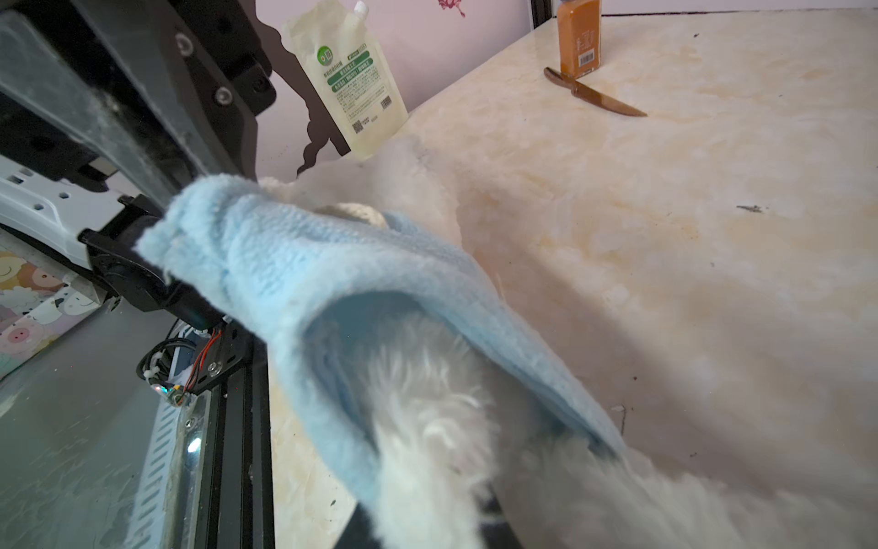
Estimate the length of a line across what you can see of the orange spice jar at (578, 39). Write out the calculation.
True size: about 5.3 cm
Edges: (559, 39), (600, 39)
Apparent size = 600 - 559 = 41 px
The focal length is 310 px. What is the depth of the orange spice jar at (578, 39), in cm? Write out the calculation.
Distance from the camera = focal length * true size / apparent size = 310 * 5.3 / 41 = 40.1 cm
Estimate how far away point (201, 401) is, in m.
0.316
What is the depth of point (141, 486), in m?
0.280
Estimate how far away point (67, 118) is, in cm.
8.7
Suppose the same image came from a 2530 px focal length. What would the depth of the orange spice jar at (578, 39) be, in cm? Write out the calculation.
Distance from the camera = focal length * true size / apparent size = 2530 * 5.3 / 41 = 327.0 cm
